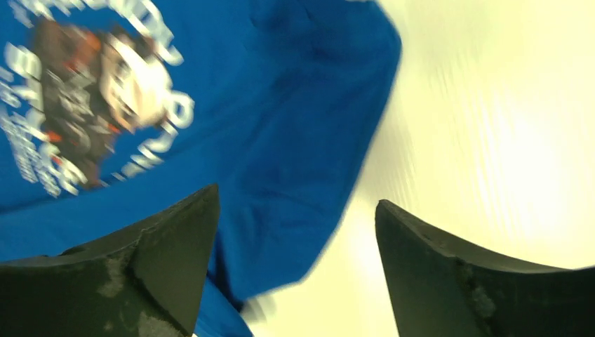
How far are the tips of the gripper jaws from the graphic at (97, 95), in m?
roughly 0.259 m

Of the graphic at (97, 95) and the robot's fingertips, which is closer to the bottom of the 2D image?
the robot's fingertips

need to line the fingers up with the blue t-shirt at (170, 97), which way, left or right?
left

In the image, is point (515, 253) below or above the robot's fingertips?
below

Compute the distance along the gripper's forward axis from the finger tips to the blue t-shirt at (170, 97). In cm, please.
roughly 13.8 cm

